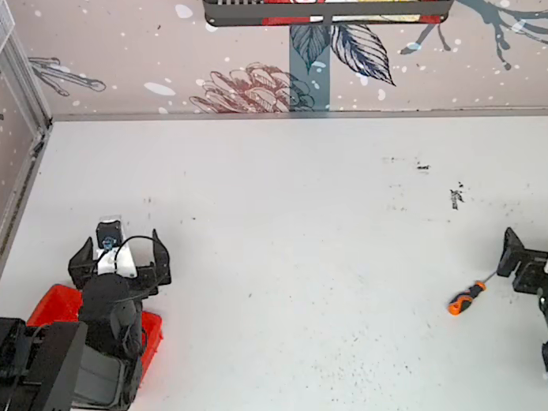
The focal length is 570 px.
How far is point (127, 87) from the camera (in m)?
1.223
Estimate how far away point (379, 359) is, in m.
0.898
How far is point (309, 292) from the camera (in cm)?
96.3
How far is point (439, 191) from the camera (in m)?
1.101
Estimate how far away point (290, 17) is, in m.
0.919
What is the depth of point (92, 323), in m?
0.684
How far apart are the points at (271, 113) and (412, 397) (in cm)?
66.1
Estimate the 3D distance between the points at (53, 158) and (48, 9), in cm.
29.6
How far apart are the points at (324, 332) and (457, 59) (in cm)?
62.2
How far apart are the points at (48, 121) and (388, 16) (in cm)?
77.7
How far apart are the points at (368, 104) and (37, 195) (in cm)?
70.4
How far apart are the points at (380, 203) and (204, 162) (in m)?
0.366
